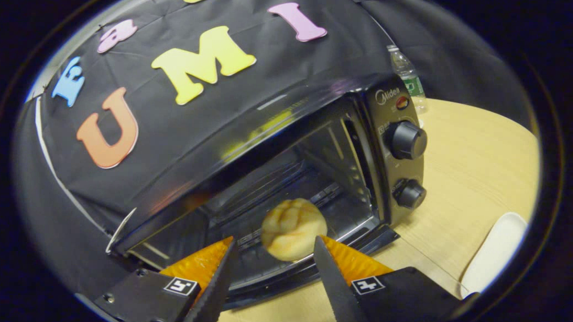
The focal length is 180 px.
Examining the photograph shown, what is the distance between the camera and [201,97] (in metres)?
0.553

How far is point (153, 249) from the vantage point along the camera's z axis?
0.120m

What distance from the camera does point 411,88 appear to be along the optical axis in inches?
13.10

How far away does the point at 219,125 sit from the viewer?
58.8 centimetres

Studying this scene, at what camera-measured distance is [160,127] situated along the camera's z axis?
0.508 meters

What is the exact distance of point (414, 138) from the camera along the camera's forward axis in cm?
12.2

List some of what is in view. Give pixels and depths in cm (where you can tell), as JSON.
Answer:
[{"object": "round bread bun", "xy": [294, 229], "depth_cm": 20.3}, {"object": "green label", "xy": [407, 76], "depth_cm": 31.8}, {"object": "white plate", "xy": [494, 252]}, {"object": "electric oven", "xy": [273, 151], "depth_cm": 10.4}]

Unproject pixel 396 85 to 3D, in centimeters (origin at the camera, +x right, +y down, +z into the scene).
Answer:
(9.4, -7.4, 11.4)

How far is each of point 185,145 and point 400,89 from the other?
632 millimetres

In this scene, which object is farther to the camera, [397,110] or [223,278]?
[397,110]

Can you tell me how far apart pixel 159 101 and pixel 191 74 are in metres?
0.166

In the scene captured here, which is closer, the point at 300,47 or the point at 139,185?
the point at 139,185

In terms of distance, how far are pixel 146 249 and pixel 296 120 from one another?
0.189 m

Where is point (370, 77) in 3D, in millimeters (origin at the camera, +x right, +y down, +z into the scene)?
(83, -94, 141)

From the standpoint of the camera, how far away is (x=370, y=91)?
110 millimetres

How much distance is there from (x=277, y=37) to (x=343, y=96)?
2.300 feet

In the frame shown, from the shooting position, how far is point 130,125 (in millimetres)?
445

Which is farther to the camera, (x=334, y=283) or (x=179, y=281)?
(x=334, y=283)
